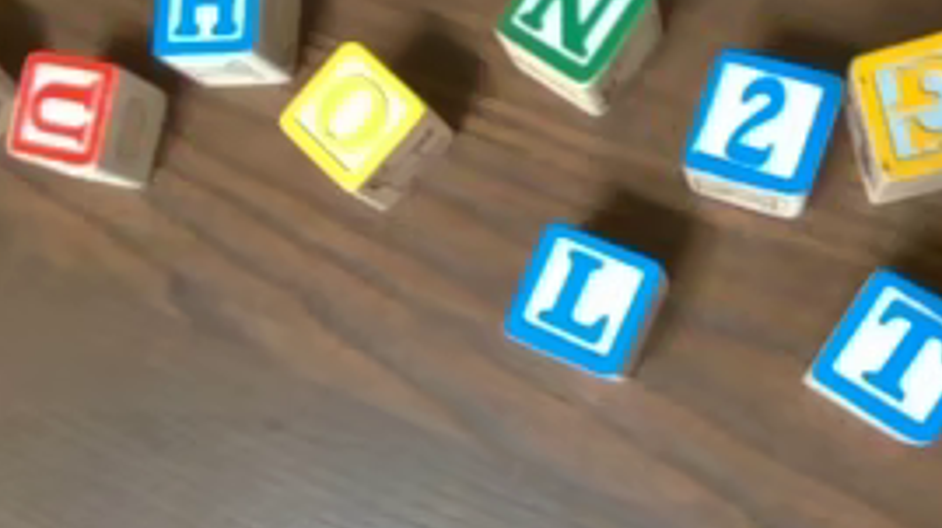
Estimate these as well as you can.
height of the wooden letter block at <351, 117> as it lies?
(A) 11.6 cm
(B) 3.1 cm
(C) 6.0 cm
B
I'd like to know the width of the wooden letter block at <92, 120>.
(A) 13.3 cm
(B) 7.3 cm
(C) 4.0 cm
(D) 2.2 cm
C
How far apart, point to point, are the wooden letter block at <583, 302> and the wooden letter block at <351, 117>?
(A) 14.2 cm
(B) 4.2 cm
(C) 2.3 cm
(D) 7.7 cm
D
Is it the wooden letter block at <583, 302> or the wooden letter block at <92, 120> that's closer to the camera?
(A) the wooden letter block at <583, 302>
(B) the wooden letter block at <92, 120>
A
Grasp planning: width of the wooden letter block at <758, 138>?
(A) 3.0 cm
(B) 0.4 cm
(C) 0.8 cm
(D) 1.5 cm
A
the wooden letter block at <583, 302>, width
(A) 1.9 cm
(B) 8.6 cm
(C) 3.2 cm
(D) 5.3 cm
C
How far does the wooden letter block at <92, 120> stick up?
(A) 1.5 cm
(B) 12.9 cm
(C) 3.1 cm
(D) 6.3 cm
C
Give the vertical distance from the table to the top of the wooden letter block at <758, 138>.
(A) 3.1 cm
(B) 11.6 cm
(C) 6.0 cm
A
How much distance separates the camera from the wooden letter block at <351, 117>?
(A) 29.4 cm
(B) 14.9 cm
A
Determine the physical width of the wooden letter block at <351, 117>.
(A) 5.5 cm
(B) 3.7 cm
B
